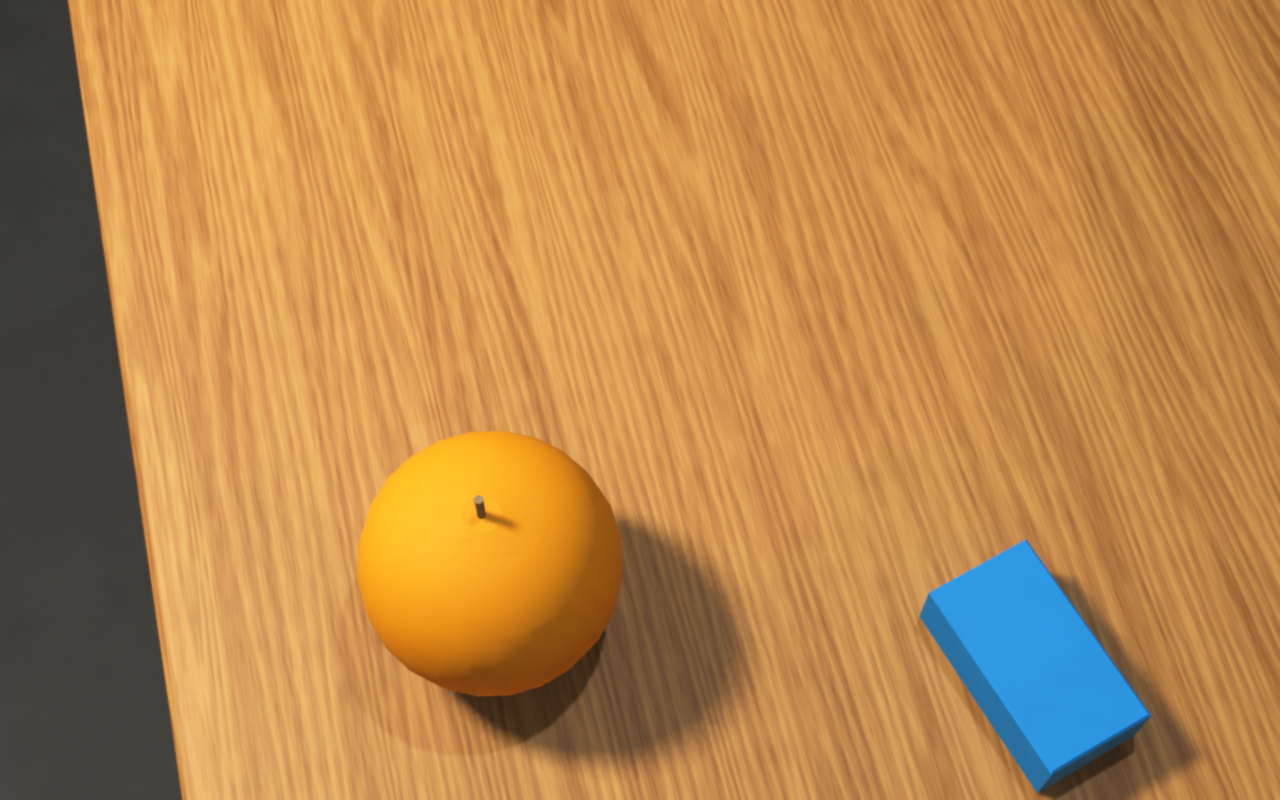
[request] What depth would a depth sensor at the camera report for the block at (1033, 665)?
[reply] Estimated at 51.3cm.
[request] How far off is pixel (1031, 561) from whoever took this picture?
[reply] About 52.7cm from the camera.
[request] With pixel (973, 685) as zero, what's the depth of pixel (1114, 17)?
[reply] Just about 11.9cm.
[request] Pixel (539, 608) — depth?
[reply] Its depth is about 48.1cm.
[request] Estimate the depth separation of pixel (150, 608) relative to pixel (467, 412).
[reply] 66.9cm.
